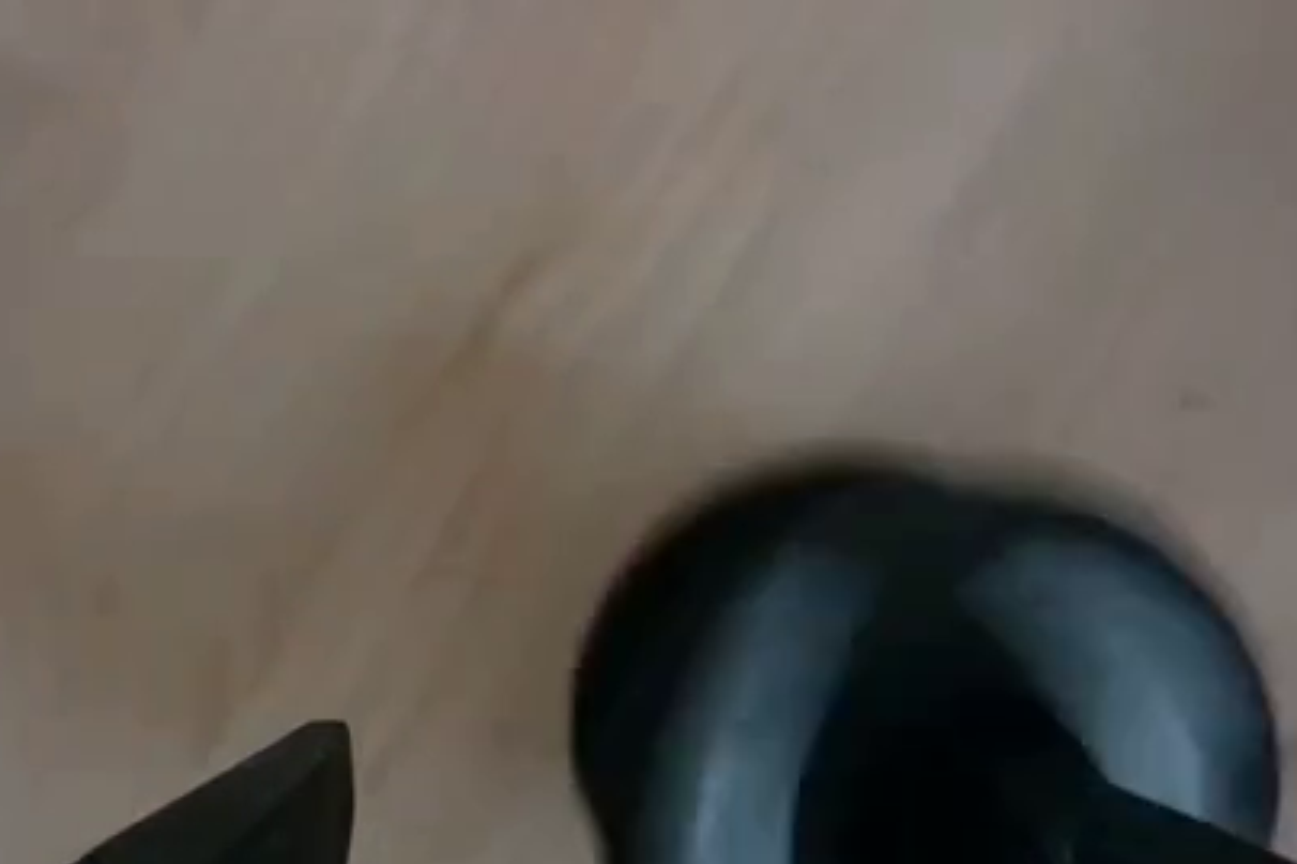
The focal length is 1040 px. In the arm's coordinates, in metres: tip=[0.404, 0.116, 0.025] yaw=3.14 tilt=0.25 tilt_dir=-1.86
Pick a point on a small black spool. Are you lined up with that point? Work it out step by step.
Small black spool: pixel (881, 637)
Spot straight below the gripper: (645, 767)
Offset right in the image ≈ 0.017 m
Offset up in the image ≈ 0.017 m
Image right, in the arm's axes = (cos(yaw), sin(yaw)) = (cos(3.14), sin(3.14)) = (-1.000, 0.002)
Image up, in the arm's axes = (-sin(yaw), cos(yaw)) = (-0.002, -1.000)
Move = offset right · image right + offset up · image up = 0.017 · (-1.000, 0.002) + 0.017 · (-0.002, -1.000) = (-0.017, -0.017) m
New position = tip + move = (0.404, 0.116) + (-0.017, -0.017) = (0.387, 0.099) m
Length of the move = √((-0.017)² + (-0.017)²) = 0.024 m
Lined up (within 0.02 m)? 0.024 ≥ 0.02, so no
